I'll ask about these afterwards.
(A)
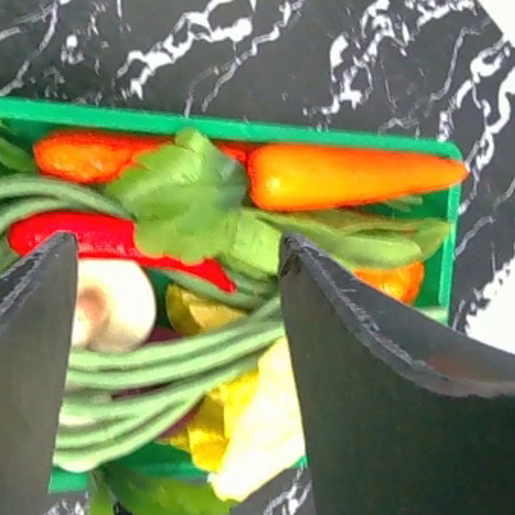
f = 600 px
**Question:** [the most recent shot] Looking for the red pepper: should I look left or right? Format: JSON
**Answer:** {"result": "left"}

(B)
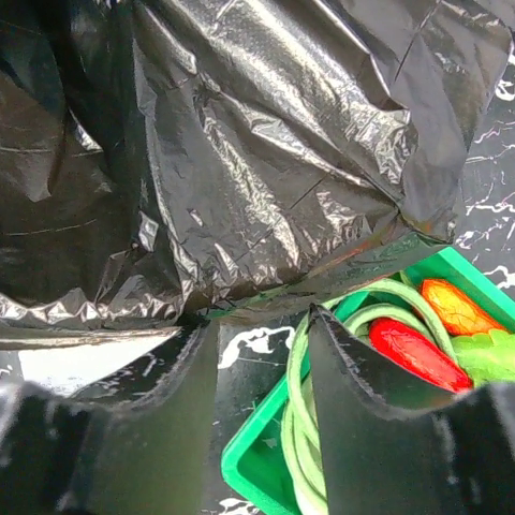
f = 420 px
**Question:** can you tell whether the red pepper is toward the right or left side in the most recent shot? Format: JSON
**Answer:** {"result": "right"}

